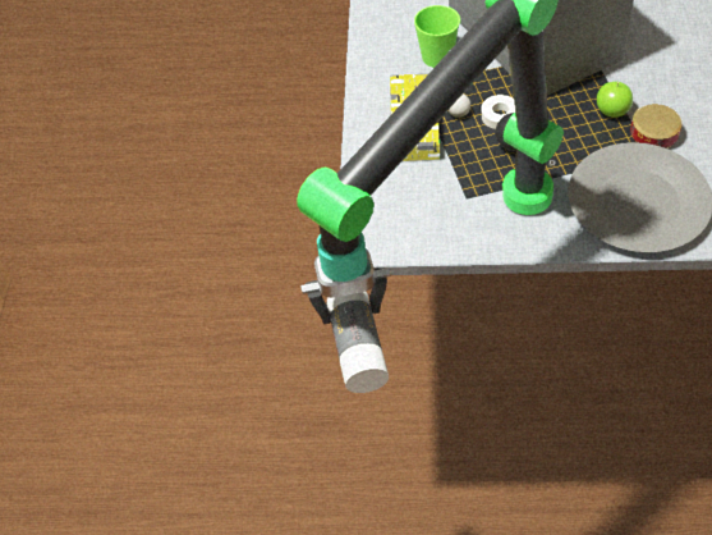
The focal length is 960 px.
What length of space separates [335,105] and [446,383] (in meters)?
1.024

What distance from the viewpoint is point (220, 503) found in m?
2.205

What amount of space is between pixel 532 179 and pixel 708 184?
30.8 cm

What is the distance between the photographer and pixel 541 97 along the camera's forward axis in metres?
1.392

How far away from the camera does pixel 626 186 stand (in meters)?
1.616

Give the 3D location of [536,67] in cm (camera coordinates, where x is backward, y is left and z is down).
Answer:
(-132.9, -25.1, -27.8)

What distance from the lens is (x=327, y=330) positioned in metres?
2.461

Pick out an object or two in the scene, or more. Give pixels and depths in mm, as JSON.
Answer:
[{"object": "can", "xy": [656, 126], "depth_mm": 1651}, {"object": "bottle", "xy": [357, 343], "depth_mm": 1294}, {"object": "plate", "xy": [641, 197], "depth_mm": 1599}]

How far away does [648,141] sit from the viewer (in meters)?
1.651

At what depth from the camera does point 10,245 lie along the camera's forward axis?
271.5cm

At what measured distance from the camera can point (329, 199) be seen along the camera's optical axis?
1.147 metres

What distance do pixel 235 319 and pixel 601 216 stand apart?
1.194 metres

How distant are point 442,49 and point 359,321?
2.267 feet

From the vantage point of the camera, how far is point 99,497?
2241mm

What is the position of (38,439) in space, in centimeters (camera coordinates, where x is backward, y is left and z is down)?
(-234.5, 76.2, 41.5)
